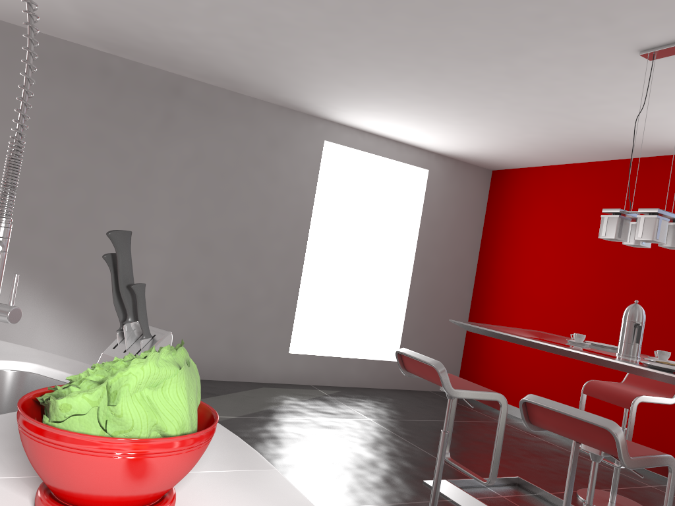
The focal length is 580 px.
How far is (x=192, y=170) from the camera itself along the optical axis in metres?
5.10

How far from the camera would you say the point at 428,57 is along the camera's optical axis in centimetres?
369

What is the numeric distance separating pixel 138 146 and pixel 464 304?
3.90m

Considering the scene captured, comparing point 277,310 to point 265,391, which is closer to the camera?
point 265,391

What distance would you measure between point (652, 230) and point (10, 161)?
268 centimetres

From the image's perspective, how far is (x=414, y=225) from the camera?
641 centimetres

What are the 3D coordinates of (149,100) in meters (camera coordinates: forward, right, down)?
(4.89, -1.57, -1.28)

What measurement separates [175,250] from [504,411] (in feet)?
10.7

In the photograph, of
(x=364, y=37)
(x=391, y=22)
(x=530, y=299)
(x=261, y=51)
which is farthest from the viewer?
(x=530, y=299)

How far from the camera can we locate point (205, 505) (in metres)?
0.74

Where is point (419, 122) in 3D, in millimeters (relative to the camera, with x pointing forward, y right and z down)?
(5255, 738, -1170)

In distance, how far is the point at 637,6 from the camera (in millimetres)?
2666

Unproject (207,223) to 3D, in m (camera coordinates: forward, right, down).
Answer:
(5.20, -1.15, -0.26)

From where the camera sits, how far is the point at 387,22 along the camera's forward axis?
3268 millimetres

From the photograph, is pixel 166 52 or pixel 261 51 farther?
pixel 166 52

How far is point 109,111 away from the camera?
15.6 ft

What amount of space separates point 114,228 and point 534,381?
4188 millimetres

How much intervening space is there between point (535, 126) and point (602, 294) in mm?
1689

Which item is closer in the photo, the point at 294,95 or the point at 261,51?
the point at 261,51

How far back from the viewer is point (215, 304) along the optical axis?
5277mm

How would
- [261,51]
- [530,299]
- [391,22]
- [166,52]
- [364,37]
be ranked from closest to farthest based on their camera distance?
[391,22] < [364,37] < [261,51] < [166,52] < [530,299]

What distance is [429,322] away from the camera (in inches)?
255

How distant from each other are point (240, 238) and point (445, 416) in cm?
299
